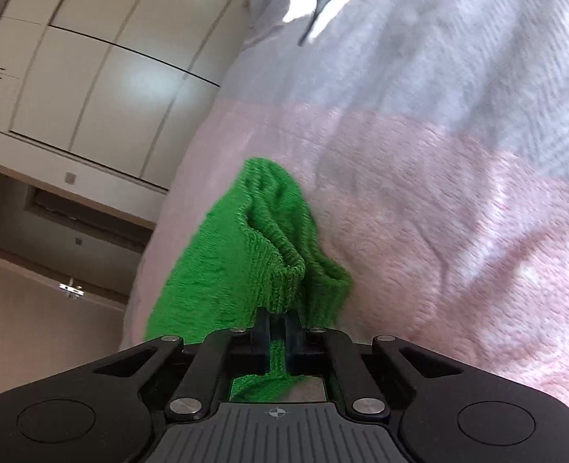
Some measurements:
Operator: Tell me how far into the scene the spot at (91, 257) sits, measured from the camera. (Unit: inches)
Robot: ~113.7 in
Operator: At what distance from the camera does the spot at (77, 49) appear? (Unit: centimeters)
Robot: ~162.1 cm
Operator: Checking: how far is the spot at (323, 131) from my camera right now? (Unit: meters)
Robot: ~0.272 m
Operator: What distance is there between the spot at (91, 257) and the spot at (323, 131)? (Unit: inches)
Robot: ~132.9 in
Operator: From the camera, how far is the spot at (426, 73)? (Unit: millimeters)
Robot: ~177 mm
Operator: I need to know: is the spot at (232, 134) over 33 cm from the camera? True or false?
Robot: true
